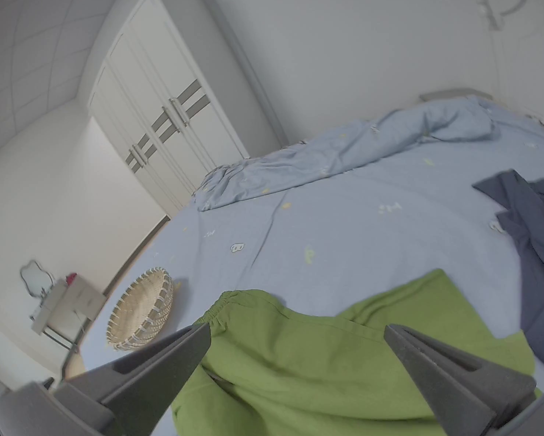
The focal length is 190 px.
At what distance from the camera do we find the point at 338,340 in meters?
0.198

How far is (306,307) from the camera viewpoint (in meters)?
0.286

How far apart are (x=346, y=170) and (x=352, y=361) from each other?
1.767 ft

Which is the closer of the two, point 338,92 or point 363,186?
point 363,186

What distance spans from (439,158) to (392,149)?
153 millimetres

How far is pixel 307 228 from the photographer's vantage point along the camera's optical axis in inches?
17.59

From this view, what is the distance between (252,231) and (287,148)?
0.624m

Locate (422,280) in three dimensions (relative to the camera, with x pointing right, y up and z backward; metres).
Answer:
(0.204, -0.082, -0.203)

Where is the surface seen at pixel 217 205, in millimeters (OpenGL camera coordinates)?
(-259, 62, -897)

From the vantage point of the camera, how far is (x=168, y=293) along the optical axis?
1.427 feet

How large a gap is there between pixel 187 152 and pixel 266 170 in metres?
1.026

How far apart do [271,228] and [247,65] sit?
151.8 centimetres

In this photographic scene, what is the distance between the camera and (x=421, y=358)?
49 mm

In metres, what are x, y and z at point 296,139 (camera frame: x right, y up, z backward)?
(0.202, 0.696, -1.628)

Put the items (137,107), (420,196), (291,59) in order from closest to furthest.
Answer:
(420,196)
(291,59)
(137,107)

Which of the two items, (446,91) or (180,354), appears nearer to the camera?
(180,354)

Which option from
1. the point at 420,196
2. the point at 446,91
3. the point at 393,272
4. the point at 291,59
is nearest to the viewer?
the point at 393,272

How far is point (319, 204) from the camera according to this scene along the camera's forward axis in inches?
19.77

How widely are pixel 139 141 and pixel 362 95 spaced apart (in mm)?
1983

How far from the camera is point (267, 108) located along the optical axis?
1.530 m

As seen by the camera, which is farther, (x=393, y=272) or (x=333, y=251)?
(x=333, y=251)

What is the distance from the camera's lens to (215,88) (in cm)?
111.9

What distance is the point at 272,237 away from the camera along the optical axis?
0.491 metres
